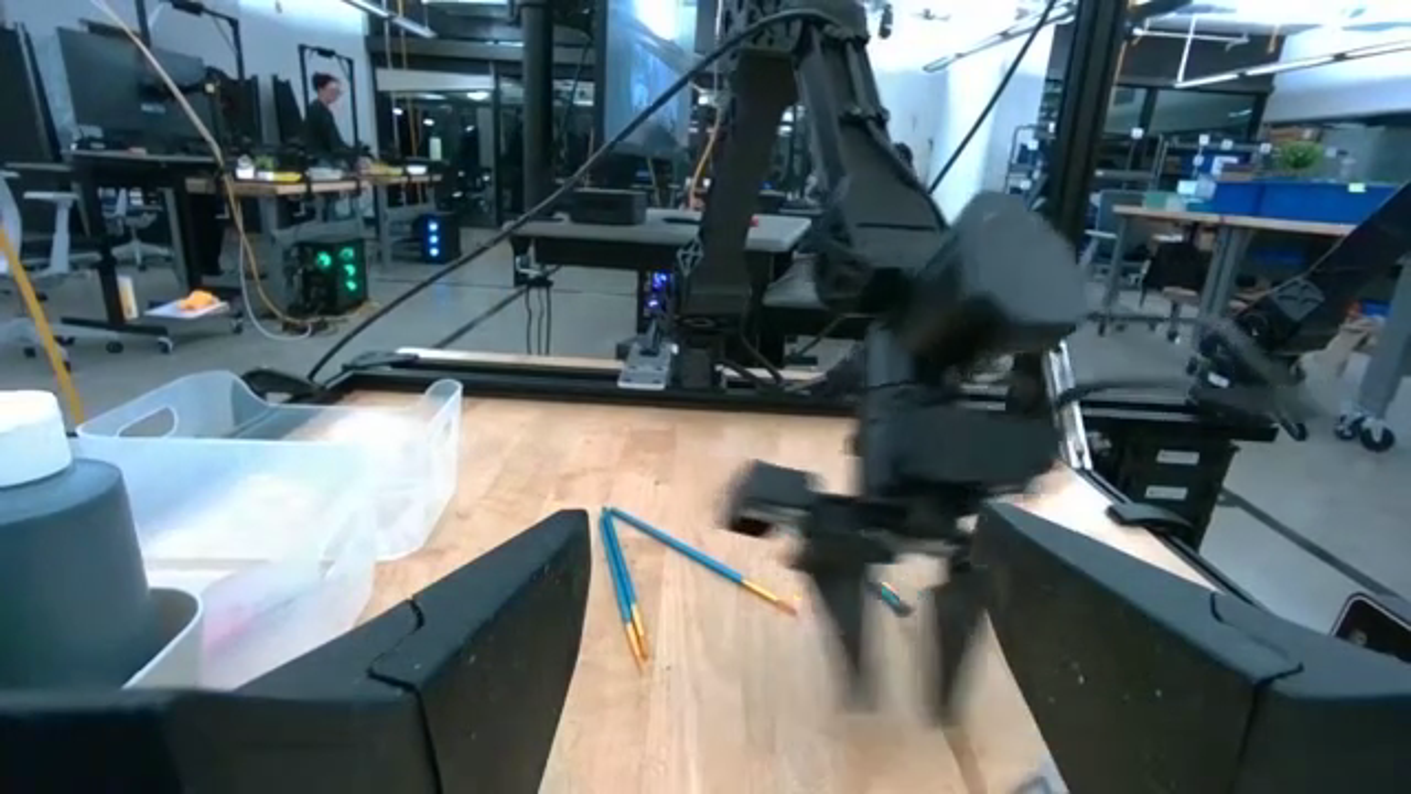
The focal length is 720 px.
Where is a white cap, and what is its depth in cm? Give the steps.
Position in the image: (36, 455)
Edge pixels: (36, 391), (36, 479)
Apparent size = 479 - 391 = 88 px
Real size ≈ 2.8 cm
Depth = focal length × real size / apparent size = 720 × 2.8 / 88 = 22.9 cm
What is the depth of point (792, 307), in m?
1.086
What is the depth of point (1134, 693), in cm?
7.2
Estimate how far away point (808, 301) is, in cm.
109.2
